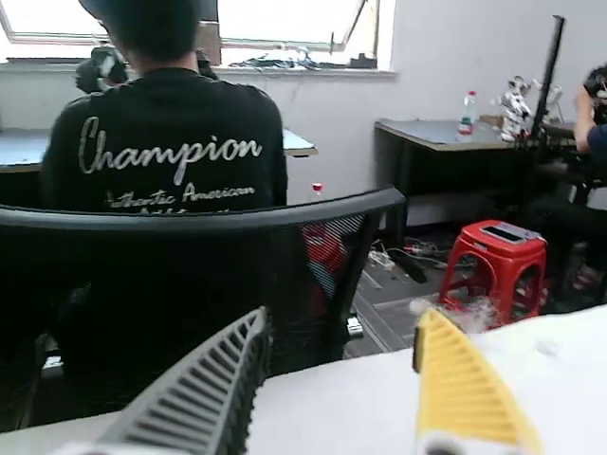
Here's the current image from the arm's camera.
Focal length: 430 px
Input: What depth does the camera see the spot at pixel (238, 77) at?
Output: ~1.92 meters
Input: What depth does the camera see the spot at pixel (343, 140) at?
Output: ~2.18 meters
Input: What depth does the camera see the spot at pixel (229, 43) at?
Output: ~2.03 meters
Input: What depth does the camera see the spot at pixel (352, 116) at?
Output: ~2.15 meters
